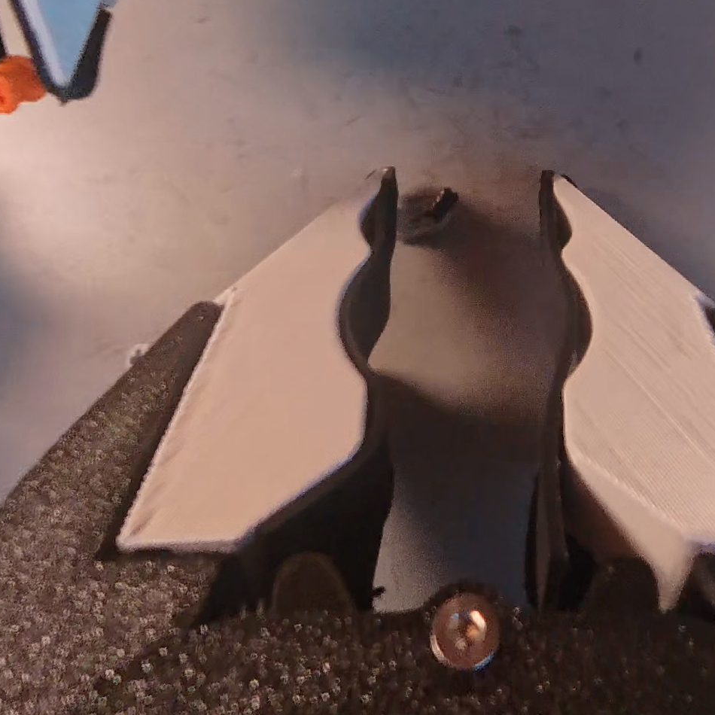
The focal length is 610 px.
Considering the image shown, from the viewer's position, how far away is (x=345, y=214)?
0.12 m

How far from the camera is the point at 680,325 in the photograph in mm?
84

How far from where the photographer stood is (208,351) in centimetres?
9.3

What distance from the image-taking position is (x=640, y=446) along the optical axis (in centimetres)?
7.1

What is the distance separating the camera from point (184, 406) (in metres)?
0.09

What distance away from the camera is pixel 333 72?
16.0cm

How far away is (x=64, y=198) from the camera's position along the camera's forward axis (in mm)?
172

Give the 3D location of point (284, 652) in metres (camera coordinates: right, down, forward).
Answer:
(-0.005, 0.023, 0.058)

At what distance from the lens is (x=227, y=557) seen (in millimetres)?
70

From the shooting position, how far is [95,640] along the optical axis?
2.61 inches
